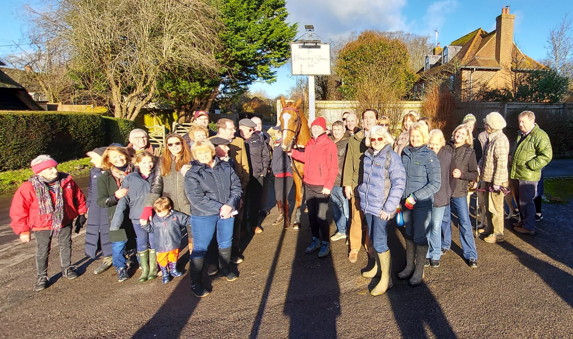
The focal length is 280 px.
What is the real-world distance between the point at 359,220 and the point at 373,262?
602mm

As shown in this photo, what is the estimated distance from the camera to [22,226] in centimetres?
331

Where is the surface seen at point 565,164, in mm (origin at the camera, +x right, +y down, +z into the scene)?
(10308, -197, 10523)

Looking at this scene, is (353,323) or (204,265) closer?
(353,323)

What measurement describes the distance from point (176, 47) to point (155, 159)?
45.6 feet

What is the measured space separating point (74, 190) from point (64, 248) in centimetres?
75

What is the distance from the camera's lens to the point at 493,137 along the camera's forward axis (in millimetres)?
4188

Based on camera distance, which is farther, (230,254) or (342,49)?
(342,49)

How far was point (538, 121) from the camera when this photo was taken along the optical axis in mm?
12453

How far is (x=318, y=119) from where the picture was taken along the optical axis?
13.9ft

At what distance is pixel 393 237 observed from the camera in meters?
4.72

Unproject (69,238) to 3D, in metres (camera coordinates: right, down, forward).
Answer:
(-2.86, 0.91, 3.76)

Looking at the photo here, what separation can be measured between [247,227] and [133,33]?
45.9ft

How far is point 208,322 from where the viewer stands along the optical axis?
284cm

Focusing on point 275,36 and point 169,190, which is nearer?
point 169,190

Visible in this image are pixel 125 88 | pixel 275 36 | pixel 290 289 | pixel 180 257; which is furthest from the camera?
pixel 275 36

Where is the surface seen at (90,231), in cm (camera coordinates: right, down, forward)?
(-262, 83, 381)

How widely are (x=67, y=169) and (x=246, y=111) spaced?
1554 inches

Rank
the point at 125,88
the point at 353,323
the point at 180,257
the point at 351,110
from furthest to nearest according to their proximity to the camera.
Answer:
1. the point at 125,88
2. the point at 351,110
3. the point at 180,257
4. the point at 353,323

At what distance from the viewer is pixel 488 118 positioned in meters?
4.19

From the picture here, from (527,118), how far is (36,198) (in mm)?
6814

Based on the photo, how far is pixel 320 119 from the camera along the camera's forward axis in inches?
166

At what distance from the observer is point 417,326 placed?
2.65 meters
